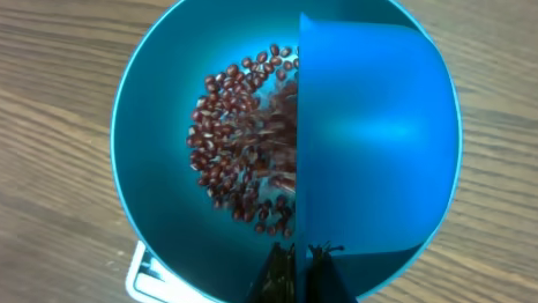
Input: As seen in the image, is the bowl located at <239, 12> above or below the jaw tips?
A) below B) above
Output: B)
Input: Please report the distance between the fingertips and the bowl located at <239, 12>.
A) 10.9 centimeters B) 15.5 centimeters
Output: B)
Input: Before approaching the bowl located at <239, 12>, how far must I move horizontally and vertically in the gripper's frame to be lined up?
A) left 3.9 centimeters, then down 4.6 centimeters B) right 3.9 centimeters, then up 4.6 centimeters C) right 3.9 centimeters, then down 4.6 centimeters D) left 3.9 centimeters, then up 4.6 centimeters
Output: D)
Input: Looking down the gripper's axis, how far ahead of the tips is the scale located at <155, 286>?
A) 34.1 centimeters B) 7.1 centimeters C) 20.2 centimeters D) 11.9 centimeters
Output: D)
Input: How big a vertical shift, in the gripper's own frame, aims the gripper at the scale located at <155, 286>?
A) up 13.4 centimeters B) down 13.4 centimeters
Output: B)
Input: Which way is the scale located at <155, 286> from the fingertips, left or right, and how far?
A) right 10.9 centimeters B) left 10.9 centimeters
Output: B)
